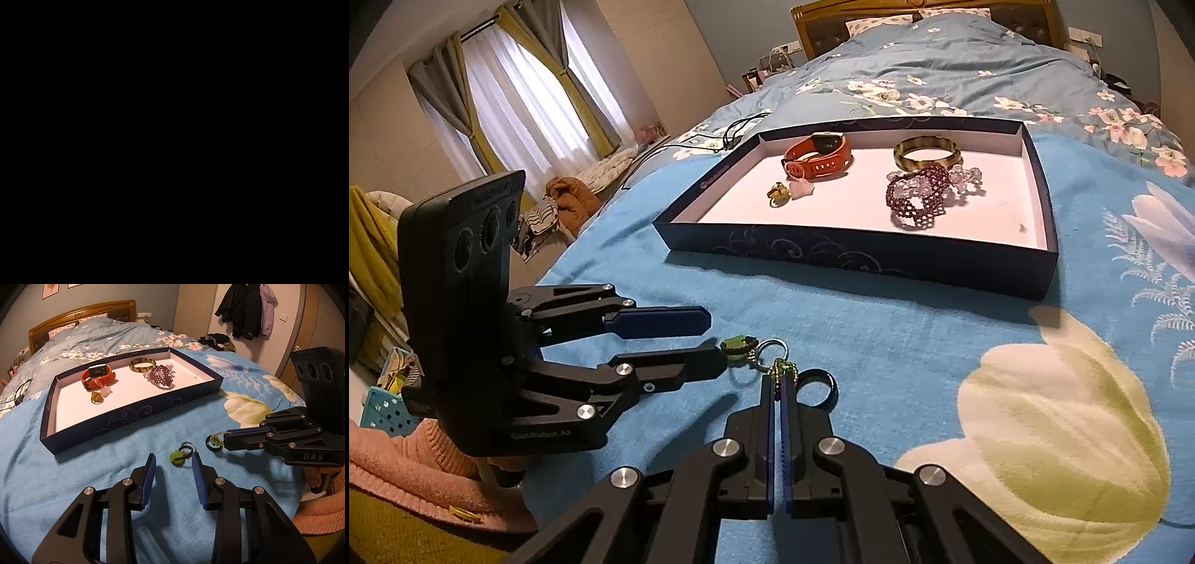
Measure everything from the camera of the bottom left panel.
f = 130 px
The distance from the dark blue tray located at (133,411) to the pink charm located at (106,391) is 8.7 cm.
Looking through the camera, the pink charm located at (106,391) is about 19.7 cm away.
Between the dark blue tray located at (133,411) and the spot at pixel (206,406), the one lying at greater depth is the spot at pixel (206,406).
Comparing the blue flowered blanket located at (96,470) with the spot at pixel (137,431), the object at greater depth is the spot at pixel (137,431).
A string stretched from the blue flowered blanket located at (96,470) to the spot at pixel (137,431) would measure 6.8 cm.
